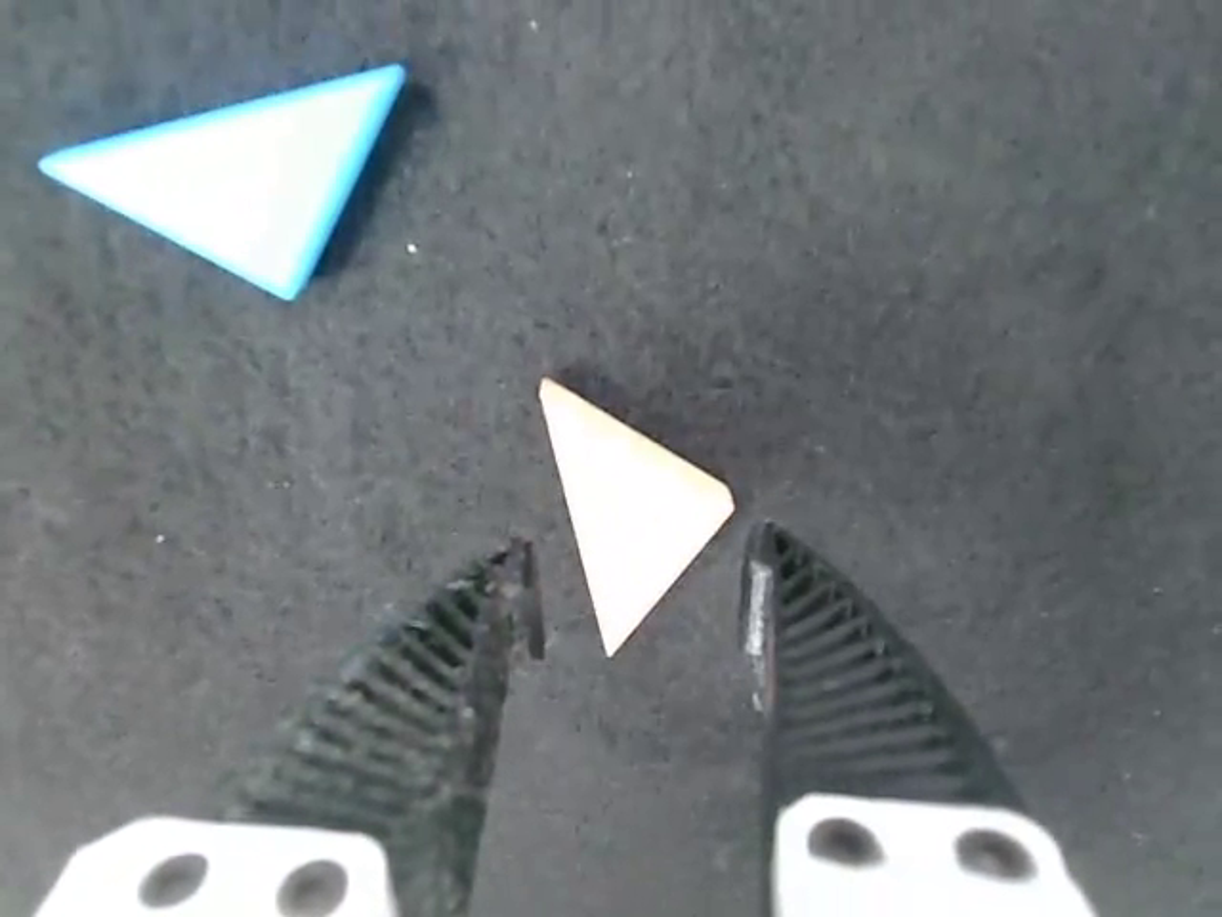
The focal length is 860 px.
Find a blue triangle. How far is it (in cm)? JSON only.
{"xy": [237, 172], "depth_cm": 11.5}
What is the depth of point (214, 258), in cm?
12.0
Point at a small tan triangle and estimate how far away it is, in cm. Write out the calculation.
Position in the image: (631, 511)
Edge pixels: (572, 519), (718, 481)
Span in pixels = √((718 - 572)² + (519 - 481)²) = 151 px
Physical span ≈ 2.4 cm
Depth = focal length · physical span / span in pixels = 860 · 2.4 / 151 = 13.7 cm
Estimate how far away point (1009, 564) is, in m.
0.150
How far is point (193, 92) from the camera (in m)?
0.118
